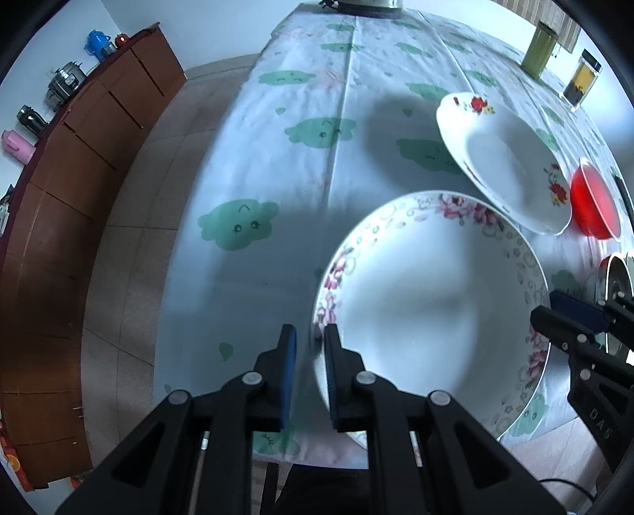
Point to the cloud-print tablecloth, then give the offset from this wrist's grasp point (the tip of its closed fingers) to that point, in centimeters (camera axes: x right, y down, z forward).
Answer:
(317, 166), offset (0.6, -12.2, 6.0)

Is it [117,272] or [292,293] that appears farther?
[117,272]

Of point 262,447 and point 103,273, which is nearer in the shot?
point 262,447

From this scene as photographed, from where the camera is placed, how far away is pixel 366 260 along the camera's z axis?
14.6cm

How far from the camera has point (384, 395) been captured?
0.07m

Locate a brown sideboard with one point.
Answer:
[59,190]

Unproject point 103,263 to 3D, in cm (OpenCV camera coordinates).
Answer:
(-135.8, -4.9, 116.1)

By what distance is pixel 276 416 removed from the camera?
0.06 metres

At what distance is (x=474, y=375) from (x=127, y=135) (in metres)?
2.09

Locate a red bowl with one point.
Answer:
[594, 202]

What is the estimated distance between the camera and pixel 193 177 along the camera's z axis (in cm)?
121.6

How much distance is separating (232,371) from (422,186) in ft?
0.68

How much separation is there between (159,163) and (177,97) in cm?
84.7

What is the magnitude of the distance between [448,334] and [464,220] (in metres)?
0.08

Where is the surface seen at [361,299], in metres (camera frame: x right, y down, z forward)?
(0.031, 0.017, 0.145)

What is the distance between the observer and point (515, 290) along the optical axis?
0.419 feet

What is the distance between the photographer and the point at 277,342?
0.16 meters

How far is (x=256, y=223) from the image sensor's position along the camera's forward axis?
183 millimetres

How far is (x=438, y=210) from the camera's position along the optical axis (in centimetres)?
14.2

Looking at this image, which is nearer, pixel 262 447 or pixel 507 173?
pixel 262 447
